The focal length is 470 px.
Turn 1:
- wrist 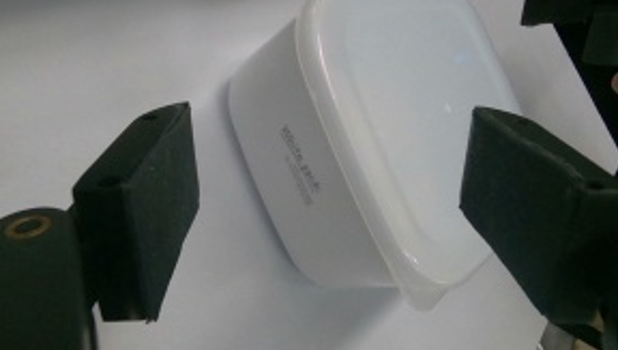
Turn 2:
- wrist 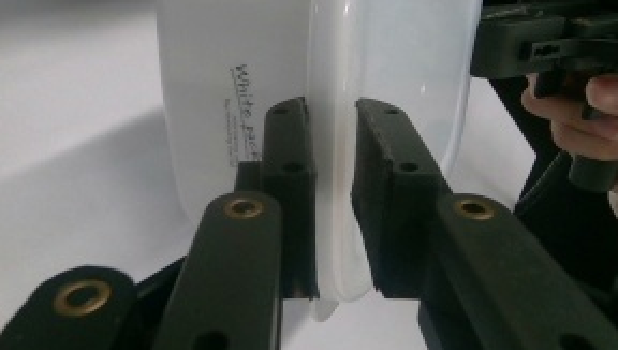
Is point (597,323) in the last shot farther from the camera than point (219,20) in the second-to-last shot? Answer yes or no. no
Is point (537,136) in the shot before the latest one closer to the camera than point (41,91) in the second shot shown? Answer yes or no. yes
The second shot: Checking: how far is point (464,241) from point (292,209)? 29 mm
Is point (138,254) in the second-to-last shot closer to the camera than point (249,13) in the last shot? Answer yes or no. yes
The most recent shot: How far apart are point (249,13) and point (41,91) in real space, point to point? 100 mm
